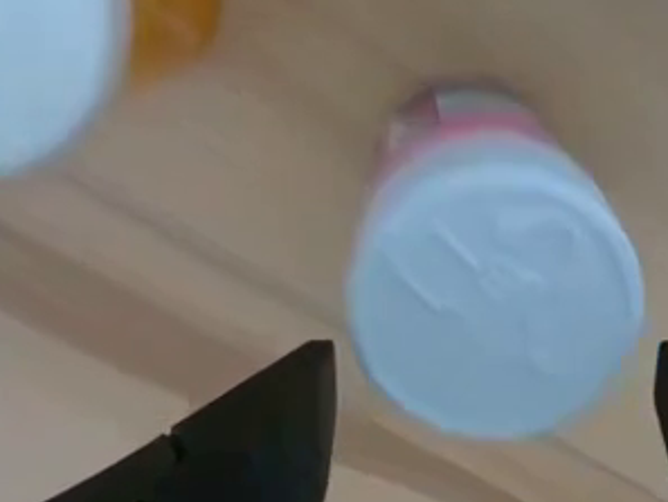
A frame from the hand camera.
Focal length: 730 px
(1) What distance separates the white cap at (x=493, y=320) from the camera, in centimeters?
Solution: 9.1
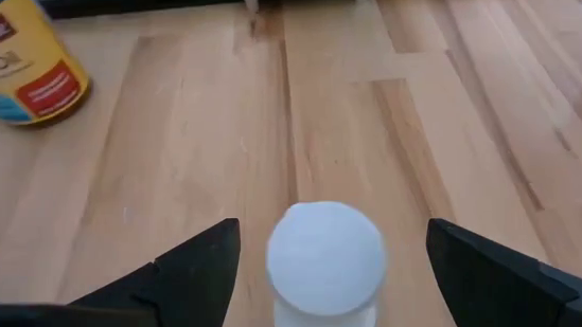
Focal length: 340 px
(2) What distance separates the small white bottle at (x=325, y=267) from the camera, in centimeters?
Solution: 10.6
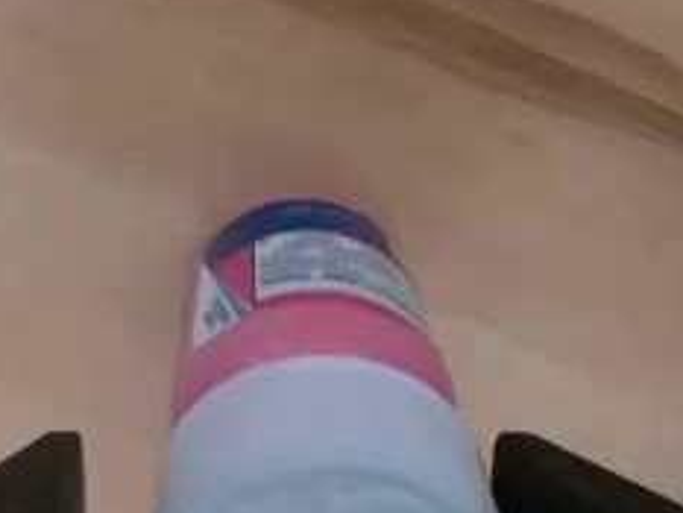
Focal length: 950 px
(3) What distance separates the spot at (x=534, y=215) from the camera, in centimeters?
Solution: 16.4
